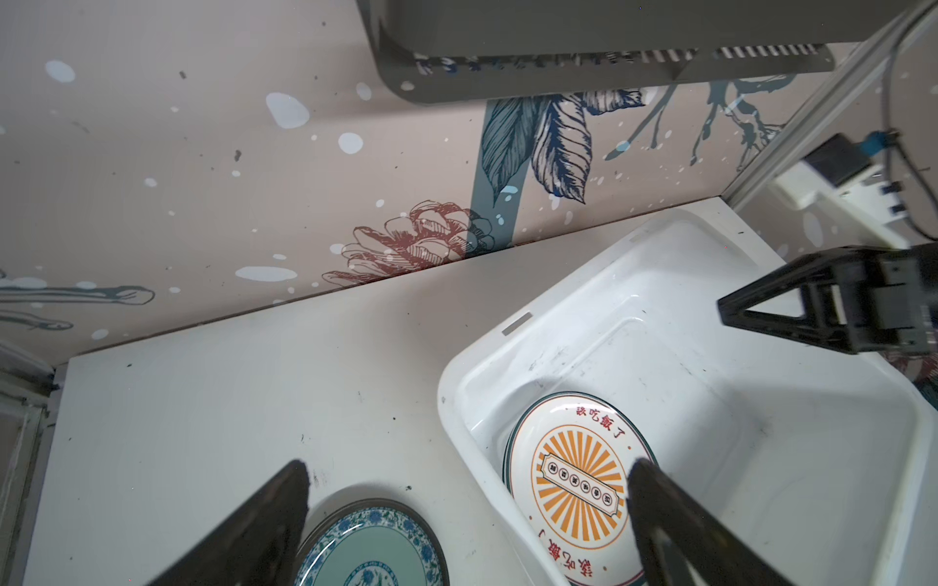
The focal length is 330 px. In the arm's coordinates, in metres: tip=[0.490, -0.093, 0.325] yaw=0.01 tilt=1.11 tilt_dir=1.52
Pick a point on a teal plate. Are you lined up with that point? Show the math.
Teal plate: pixel (373, 546)
Going straight down, the gripper lands at: (426, 529)
Error right in the image ≈ -0.051 m
Error up in the image ≈ -0.011 m
Image right, in the arm's axes = (cos(yaw), sin(yaw)) = (cos(0.01), sin(0.01)) = (1.000, 0.010)
Image up, in the arm's axes = (-sin(yaw), cos(yaw)) = (-0.010, 1.000)
Move = error right × image right + error up × image up = -0.051 × (1.000, 0.010) + (-0.011) × (-0.010, 1.000) = (-0.051, -0.012) m
Target = tip + move = (0.490, -0.093) + (-0.051, -0.012) = (0.439, -0.105) m
Length of the move = √((-0.051)² + (-0.012)²) = 0.052 m
Lined up (within 0.02 m)? 0.052 ≥ 0.02, so no
